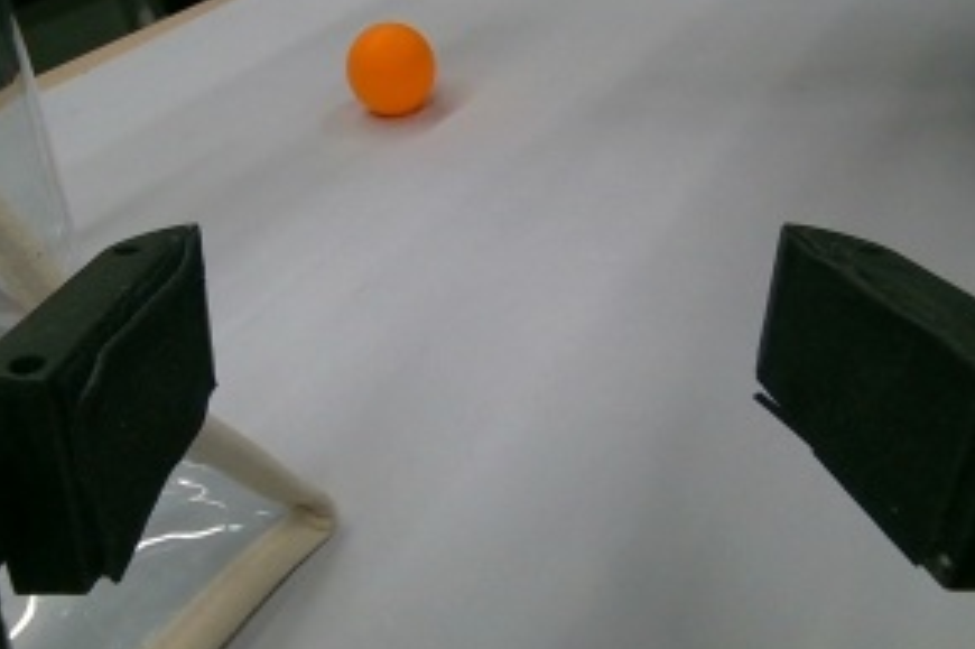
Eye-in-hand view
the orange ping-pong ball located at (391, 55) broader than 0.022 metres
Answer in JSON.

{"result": true}

